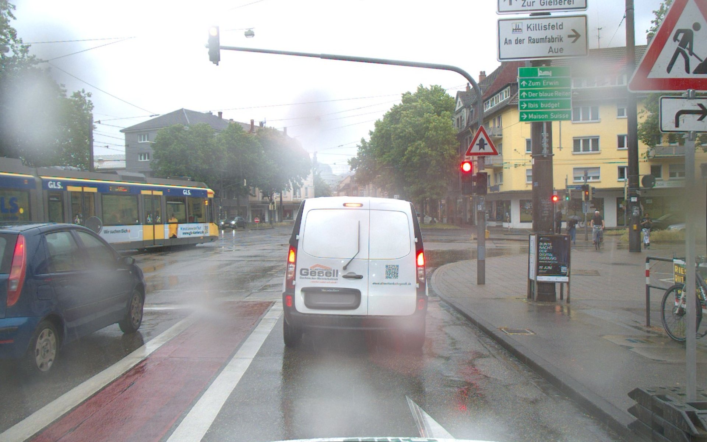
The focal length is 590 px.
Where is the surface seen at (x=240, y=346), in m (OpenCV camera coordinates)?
(-1.38, 1.42, 6.89)

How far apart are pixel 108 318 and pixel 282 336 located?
2219 millimetres

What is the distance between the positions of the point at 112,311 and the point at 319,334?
260 cm

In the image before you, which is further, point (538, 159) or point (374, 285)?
point (538, 159)

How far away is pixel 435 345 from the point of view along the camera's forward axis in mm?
6773

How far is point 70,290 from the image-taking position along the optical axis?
594 cm

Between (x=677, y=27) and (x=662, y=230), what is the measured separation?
34121 millimetres

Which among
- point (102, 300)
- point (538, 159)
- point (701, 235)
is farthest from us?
point (701, 235)

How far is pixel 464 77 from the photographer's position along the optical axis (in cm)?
1191

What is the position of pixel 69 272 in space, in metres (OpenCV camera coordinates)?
(-2.69, 0.48, 5.51)

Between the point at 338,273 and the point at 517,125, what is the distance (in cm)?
639

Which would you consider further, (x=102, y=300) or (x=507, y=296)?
(x=507, y=296)

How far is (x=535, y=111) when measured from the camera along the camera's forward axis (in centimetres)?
1151

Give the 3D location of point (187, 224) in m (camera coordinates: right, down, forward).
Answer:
(-8.46, 0.34, 29.31)

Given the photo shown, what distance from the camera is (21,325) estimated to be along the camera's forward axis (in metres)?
5.39

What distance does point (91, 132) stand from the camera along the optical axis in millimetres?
76787

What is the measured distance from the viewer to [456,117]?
39.5ft

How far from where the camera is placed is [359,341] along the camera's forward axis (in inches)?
266

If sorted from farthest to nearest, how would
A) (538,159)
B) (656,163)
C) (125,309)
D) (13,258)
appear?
(656,163) > (538,159) > (125,309) > (13,258)

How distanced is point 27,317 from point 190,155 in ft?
239

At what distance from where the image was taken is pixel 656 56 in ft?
12.4

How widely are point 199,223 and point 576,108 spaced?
22603mm
